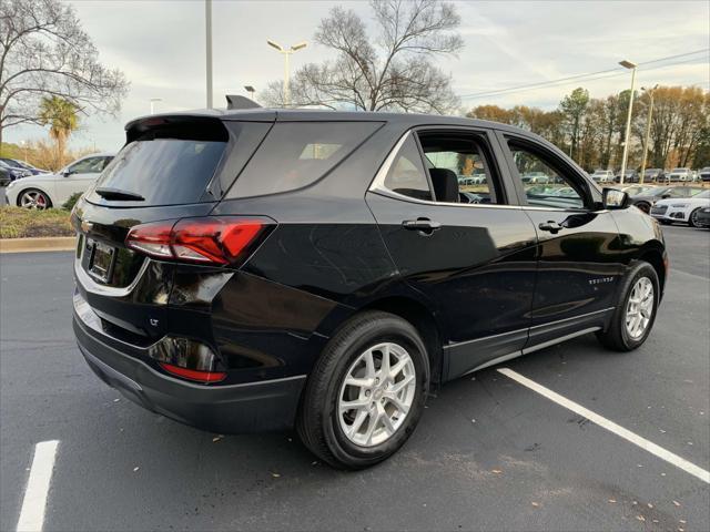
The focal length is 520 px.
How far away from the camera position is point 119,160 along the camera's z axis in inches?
110

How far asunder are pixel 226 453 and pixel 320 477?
0.55 meters

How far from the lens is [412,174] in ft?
8.93

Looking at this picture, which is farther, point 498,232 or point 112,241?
point 498,232

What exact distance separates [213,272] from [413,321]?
1.19 m

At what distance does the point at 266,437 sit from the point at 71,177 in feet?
38.2

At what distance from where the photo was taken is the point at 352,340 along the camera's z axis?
2.35 metres

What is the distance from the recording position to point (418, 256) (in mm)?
2586

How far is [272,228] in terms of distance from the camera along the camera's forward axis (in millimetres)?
2123

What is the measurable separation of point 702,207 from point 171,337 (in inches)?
774

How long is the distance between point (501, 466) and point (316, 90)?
1114 inches

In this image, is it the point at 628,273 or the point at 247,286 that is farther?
the point at 628,273

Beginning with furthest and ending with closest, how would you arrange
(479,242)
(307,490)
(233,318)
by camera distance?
1. (479,242)
2. (307,490)
3. (233,318)

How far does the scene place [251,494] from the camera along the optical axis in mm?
2426

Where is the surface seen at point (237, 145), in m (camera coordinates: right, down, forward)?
(-0.50, -0.51, 2.21)

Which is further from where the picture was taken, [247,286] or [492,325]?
[492,325]

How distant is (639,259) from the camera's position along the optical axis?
170 inches

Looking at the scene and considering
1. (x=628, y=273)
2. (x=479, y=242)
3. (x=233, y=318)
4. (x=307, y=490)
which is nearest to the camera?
(x=233, y=318)

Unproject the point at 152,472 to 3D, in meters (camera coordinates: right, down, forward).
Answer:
(-1.00, 1.03, 2.57)

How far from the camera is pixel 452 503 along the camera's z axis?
2381mm

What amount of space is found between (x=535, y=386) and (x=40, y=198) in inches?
500

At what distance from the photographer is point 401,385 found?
2664mm

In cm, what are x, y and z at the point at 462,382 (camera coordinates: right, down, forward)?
(77, 84, 374)
